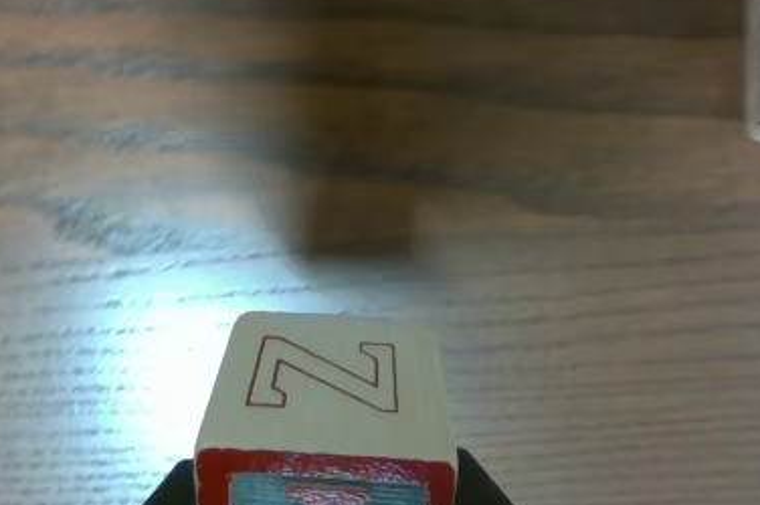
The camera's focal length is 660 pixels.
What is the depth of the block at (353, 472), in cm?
7.4
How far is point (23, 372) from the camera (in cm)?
14.5
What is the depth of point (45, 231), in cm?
13.4
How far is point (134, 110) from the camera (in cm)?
12.5
